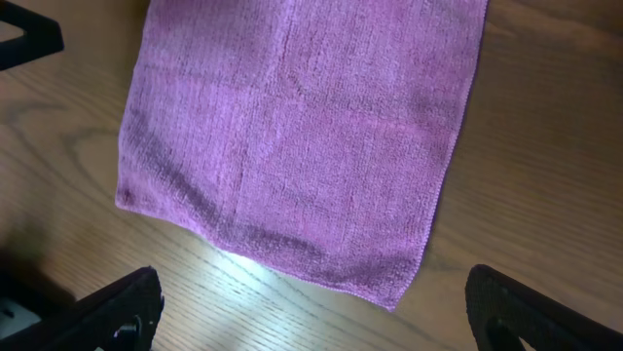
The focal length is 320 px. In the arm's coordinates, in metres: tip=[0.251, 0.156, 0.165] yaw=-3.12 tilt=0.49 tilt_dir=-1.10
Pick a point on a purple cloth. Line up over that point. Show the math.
Purple cloth: pixel (295, 107)
Going straight down, the gripper lands at: (356, 217)
Error right in the picture ≈ -0.052 m
Error up in the picture ≈ 0.093 m
Picture right, in the arm's axes = (cos(yaw), sin(yaw)) = (cos(-3.12), sin(-3.12)) = (-1.000, -0.022)
Picture up, in the arm's axes = (-sin(yaw), cos(yaw)) = (0.022, -1.000)
Move = error right · picture right + error up · picture up = -0.052 · (-1.000, -0.022) + 0.093 · (0.022, -1.000) = (0.054, -0.092) m
New position = tip + move = (0.251, 0.156) + (0.054, -0.092) = (0.305, 0.064) m
Length of the move = √(0.054² + (-0.092)²) = 0.107 m
Lined up to begin with (within 0.02 m)? 0.107 ≥ 0.02, so no
